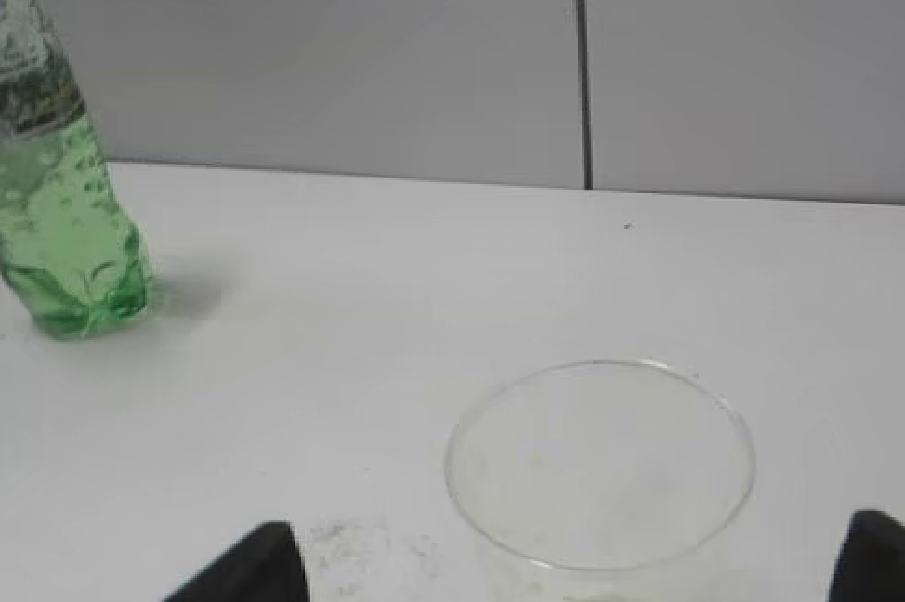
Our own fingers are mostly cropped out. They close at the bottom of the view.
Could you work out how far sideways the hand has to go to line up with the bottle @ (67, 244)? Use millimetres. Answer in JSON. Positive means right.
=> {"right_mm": -206}
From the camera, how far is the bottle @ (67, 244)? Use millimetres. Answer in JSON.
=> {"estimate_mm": 385}
